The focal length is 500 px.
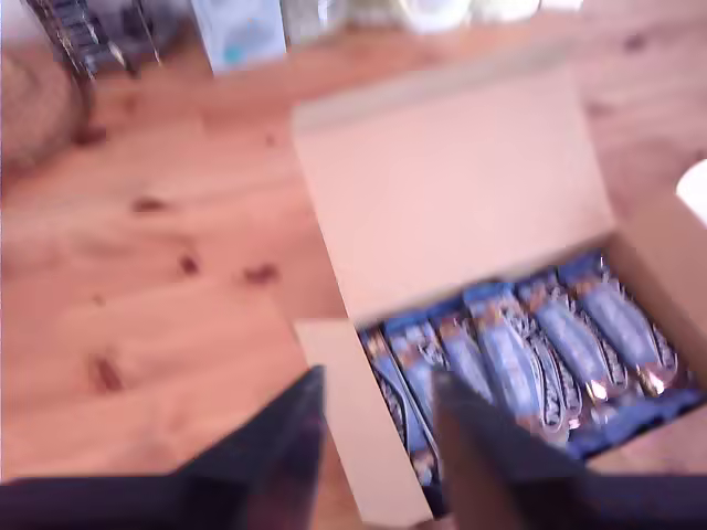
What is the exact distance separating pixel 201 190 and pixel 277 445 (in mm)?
500

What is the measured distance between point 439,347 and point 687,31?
23.89 inches

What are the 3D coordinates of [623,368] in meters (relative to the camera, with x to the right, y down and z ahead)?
(0.196, 0.073, 0.376)

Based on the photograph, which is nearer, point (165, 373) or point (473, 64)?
point (473, 64)

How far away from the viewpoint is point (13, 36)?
2.086 ft

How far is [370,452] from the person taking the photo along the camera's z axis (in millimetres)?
308

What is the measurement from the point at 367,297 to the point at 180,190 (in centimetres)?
29.1

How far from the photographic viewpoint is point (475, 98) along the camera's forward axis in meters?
0.388

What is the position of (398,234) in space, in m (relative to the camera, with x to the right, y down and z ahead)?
(0.028, -0.028, 0.378)

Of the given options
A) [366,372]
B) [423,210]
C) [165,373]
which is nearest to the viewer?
[366,372]

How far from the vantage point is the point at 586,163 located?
0.402 meters

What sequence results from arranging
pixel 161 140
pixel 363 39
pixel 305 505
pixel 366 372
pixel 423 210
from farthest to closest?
pixel 363 39 → pixel 161 140 → pixel 423 210 → pixel 366 372 → pixel 305 505

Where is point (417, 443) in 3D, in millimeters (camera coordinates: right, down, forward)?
(38, 118, 342)

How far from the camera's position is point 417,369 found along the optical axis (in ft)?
1.217

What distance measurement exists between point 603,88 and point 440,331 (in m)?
0.423

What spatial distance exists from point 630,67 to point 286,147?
17.46 inches

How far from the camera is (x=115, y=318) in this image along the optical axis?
0.475 meters

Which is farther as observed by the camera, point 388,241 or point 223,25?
point 223,25

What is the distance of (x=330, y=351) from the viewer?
339 mm

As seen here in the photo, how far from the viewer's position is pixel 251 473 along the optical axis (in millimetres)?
80

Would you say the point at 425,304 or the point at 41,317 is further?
the point at 41,317

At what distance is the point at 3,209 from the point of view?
550 mm

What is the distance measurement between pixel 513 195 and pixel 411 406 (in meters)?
0.180
